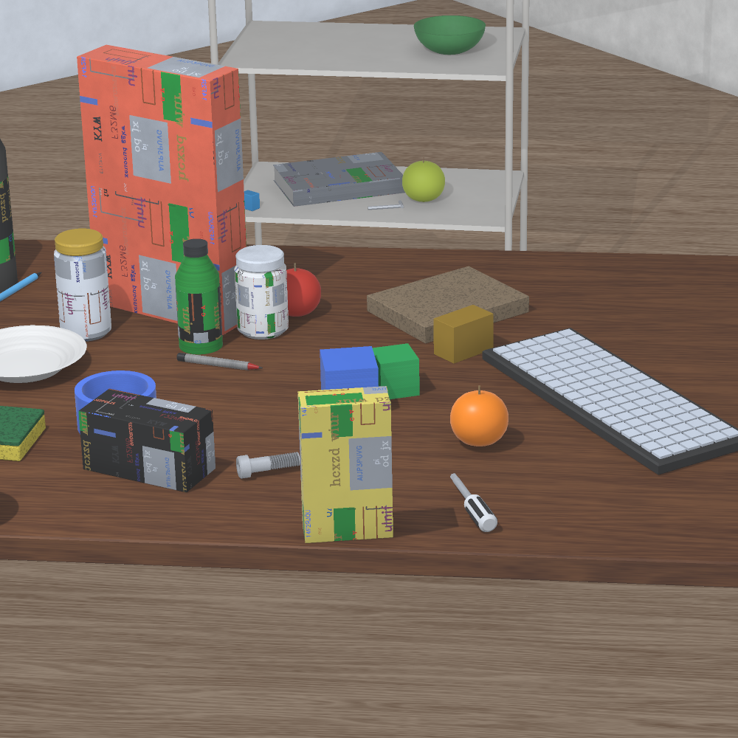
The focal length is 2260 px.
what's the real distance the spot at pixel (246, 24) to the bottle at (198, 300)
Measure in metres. 1.67m
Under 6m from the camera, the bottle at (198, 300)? yes
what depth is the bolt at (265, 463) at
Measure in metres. 2.47m
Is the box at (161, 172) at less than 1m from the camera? no
